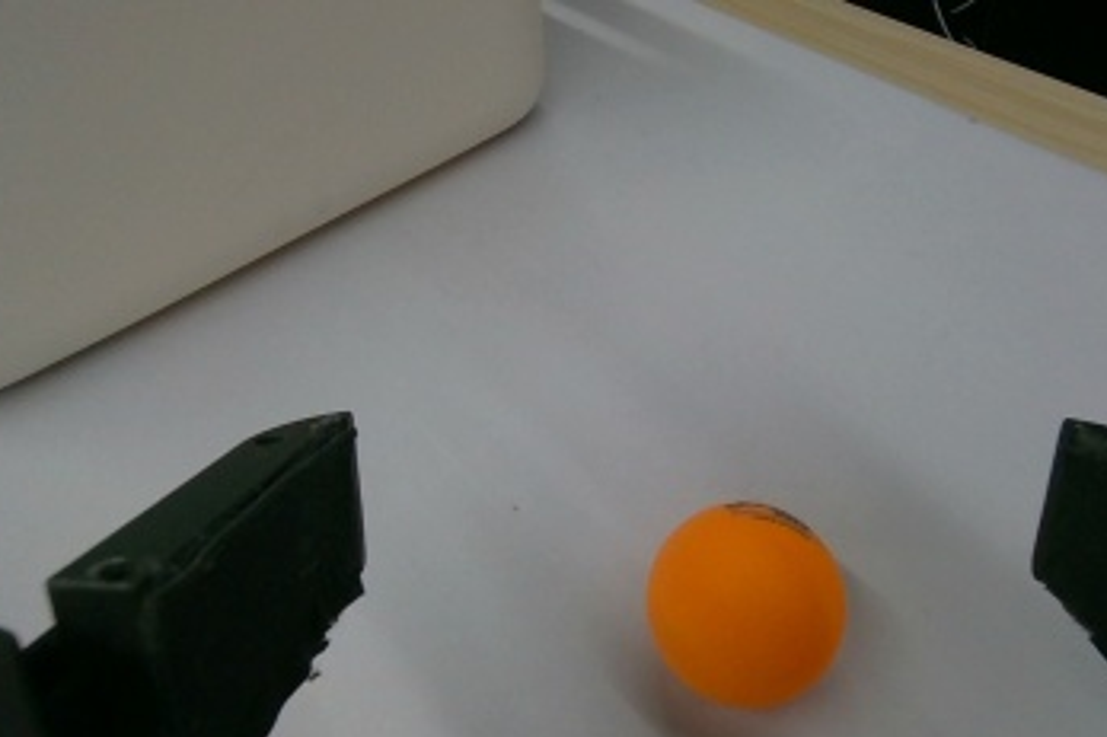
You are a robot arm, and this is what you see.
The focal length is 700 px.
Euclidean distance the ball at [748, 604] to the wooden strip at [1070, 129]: 29.9 cm
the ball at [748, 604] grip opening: 3.8 cm
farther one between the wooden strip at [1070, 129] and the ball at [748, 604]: the wooden strip
